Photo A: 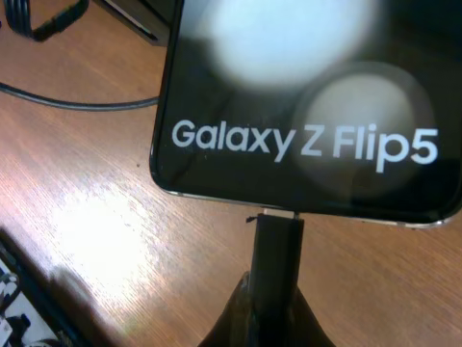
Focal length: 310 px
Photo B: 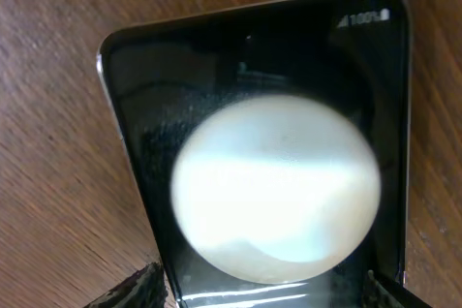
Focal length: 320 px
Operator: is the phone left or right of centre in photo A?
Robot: Right.
